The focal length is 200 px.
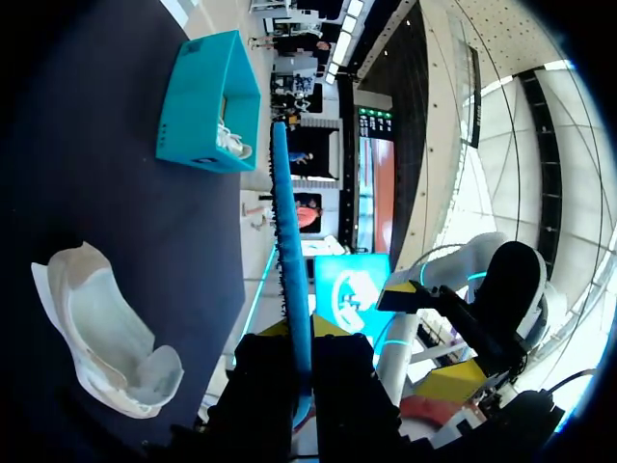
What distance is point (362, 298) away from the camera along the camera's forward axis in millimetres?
1542

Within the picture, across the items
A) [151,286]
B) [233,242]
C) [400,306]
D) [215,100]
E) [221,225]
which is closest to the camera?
[400,306]

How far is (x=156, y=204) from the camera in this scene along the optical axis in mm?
322

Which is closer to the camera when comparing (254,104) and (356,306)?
(254,104)

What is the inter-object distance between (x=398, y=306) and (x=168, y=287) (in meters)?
0.43

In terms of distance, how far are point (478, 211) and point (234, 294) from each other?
18.513 feet

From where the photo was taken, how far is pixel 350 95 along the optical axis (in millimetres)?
6352

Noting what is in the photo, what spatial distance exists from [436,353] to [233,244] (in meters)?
2.39

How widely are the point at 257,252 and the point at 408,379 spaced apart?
4.33 metres

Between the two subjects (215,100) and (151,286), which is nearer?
(215,100)

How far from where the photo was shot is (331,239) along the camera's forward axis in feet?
24.61

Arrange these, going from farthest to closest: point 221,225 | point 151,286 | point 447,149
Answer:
1. point 447,149
2. point 221,225
3. point 151,286

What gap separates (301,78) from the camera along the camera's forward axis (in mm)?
5603

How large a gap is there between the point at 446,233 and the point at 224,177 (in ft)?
19.84

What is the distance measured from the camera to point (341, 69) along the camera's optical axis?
5.82 metres

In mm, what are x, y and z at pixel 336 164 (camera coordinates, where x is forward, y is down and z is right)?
(7480, -2774, 1175)

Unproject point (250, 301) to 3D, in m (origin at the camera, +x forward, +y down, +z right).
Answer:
(4.433, 1.502, -1.301)

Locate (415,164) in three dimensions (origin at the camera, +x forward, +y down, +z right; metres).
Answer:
(5.500, -2.267, 3.419)

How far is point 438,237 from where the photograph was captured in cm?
516.2

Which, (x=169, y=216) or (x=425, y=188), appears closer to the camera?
(x=169, y=216)

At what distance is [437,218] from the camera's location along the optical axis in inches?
200.61

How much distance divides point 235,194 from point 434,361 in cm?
362.5

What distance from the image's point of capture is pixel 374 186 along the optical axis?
6923mm
